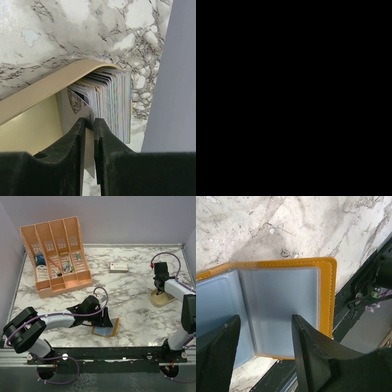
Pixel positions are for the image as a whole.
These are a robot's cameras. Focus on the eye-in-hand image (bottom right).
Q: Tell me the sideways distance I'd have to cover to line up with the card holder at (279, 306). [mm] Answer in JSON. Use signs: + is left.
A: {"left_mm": -12}
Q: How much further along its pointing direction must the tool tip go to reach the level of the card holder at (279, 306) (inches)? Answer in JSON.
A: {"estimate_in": 0.3}
